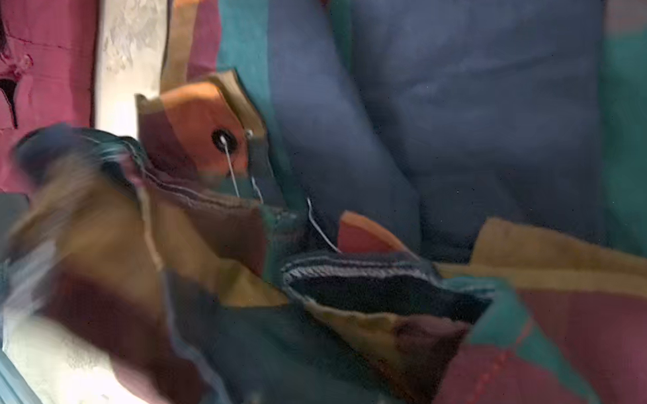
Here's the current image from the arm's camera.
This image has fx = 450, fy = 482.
The z-distance from the camera to pixel <506, 43> is 5.9 inches.
Checking pixel <266, 9> against pixel <638, 299>, the one with less depth is pixel <638, 299>.
The range from the camera to pixel <6, 220> is 6.4 inches.
The distance from the camera to pixel <267, 175> is 7.5 inches.
